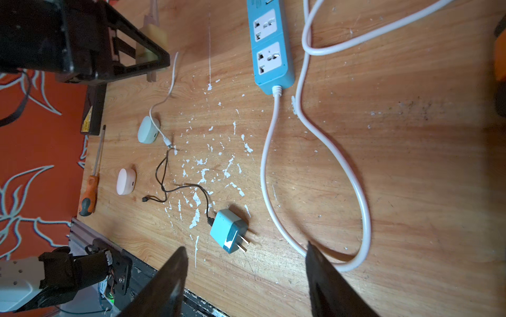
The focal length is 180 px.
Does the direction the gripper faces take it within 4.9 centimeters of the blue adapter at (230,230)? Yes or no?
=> No
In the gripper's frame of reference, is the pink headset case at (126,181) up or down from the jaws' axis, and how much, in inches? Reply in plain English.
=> In the end effector's frame, the vertical correction needed to align with the pink headset case at (126,181) is 6.0 inches down.
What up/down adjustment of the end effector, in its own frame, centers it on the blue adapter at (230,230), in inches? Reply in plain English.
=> The up/down offset of the blue adapter at (230,230) from the tool axis, in the tool frame, is 4.4 inches down.
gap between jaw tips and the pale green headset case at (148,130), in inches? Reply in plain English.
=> The pale green headset case at (148,130) sits 15.1 inches from the gripper's fingertips.
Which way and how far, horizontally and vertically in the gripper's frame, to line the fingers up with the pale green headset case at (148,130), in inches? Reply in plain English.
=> To center the pale green headset case at (148,130) on the tool axis, the gripper moves 8.8 inches to the left and 1.7 inches down.
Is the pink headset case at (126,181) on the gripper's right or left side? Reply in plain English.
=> Compared with the jaws, the pink headset case at (126,181) is off to the left.
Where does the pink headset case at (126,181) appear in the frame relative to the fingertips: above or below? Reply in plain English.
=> In the frame, the pink headset case at (126,181) is above the fingertips.
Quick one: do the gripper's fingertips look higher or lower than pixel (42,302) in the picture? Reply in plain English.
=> The gripper's fingertips are higher in the picture.
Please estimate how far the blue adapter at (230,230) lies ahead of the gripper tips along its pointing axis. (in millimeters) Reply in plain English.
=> Moving straight along its axis, the tool tip reaches the level of the blue adapter at (230,230) after 116 millimeters.
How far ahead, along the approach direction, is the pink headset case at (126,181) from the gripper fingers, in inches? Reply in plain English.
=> Only counting the approach direction, the pink headset case at (126,181) is forward of the fingertip plane by 11.2 inches.
